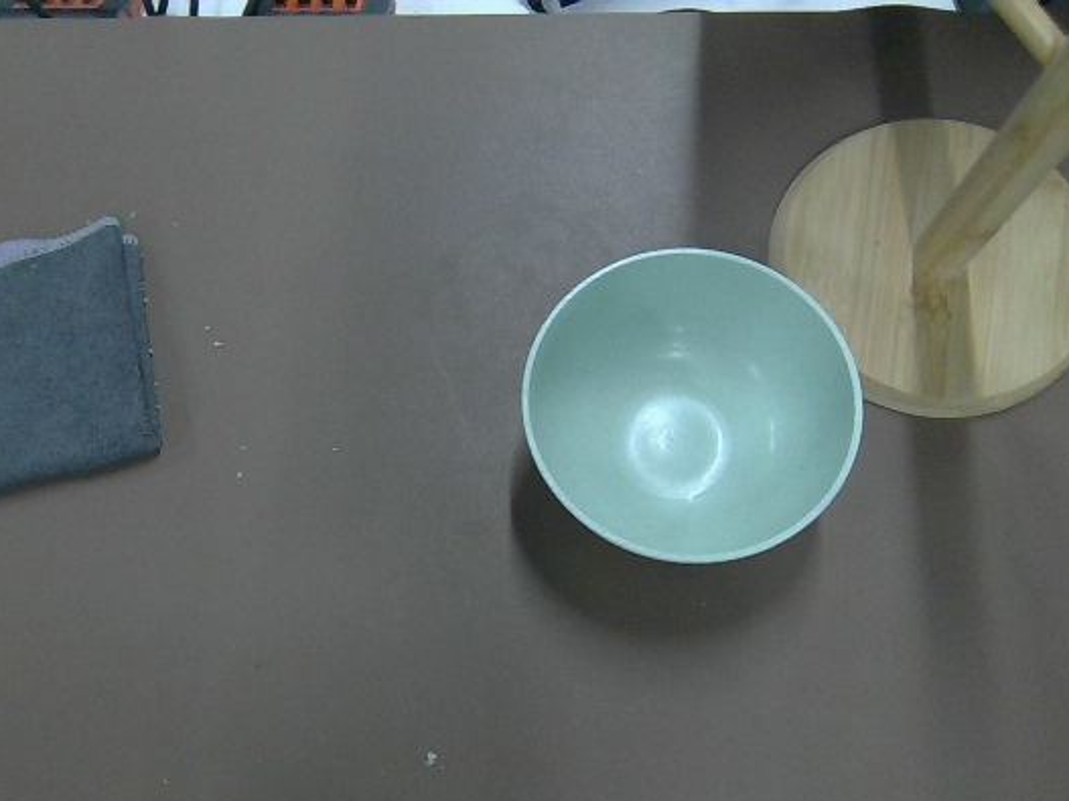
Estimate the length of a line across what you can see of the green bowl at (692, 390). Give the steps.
True size: about 13.3 cm
Opposite edges: (524, 406), (861, 406)
Apparent size = 861 - 524 = 337 px
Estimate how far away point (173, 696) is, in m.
0.410
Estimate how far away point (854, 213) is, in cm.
44.1
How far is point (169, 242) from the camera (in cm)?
47.2
